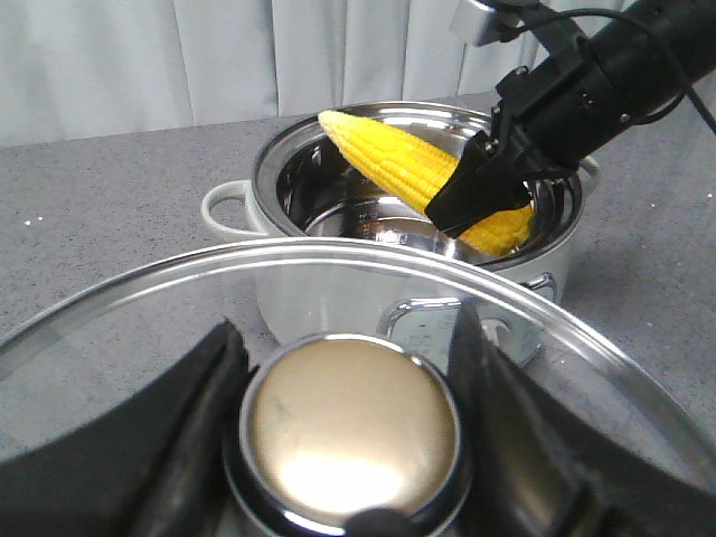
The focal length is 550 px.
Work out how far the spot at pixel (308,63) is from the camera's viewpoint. 29.1 inches.
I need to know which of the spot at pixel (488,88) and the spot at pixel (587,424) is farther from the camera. The spot at pixel (488,88).
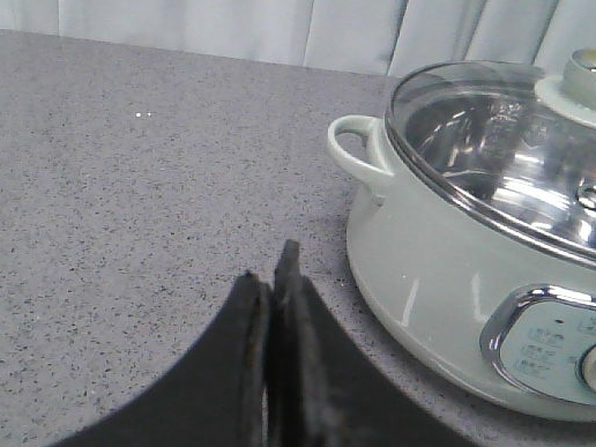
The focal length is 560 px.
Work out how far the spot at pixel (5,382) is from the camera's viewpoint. 13.1 inches.
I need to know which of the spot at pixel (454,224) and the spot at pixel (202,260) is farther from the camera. The spot at pixel (202,260).
